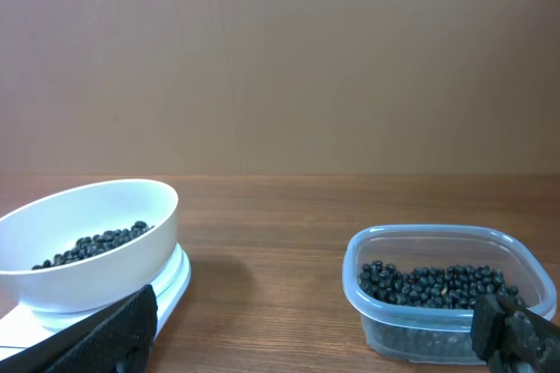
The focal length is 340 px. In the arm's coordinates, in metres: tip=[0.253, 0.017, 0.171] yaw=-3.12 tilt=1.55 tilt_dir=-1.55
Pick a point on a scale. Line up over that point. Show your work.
Scale: at (25, 326)
Where the gripper would land: below the image
Gap right in the image ≈ -0.274 m
Gap up in the image ≈ 0.142 m
Image right, in the arm's axes = (cos(yaw), sin(yaw)) = (cos(-3.12), sin(-3.12)) = (-1.000, -0.022)
Image up, in the arm's axes = (-sin(yaw), cos(yaw)) = (0.022, -1.000)
Move = gap right × image right + gap up × image up = -0.274 × (-1.000, -0.022) + 0.142 × (0.022, -1.000) = (0.277, -0.136) m
New position = tip + move = (0.253, 0.017) + (0.277, -0.136) = (0.530, -0.119) m
Distance to move = √(0.277² + (-0.136)²) = 0.309 m
Already lined up (within 0.02 m)? 0.309 ≥ 0.02, so no
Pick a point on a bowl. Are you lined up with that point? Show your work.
Bowl: at (36, 232)
Where the gripper would land: below the image
Gap right in the image ≈ -0.299 m
Gap up in the image ≈ 0.216 m
Image right, in the arm's axes = (cos(yaw), sin(yaw)) = (cos(-3.12), sin(-3.12)) = (-1.000, -0.022)
Image up, in the arm's axes = (-sin(yaw), cos(yaw)) = (0.022, -1.000)
Move = gap right × image right + gap up × image up = -0.299 × (-1.000, -0.022) + 0.216 × (0.022, -1.000) = (0.304, -0.209) m
New position = tip + move = (0.253, 0.017) + (0.304, -0.209) = (0.557, -0.192) m
Distance to move = √(0.304² + (-0.209)²) = 0.369 m
Lined up (within 0.02 m)? 0.369 ≥ 0.02, so no
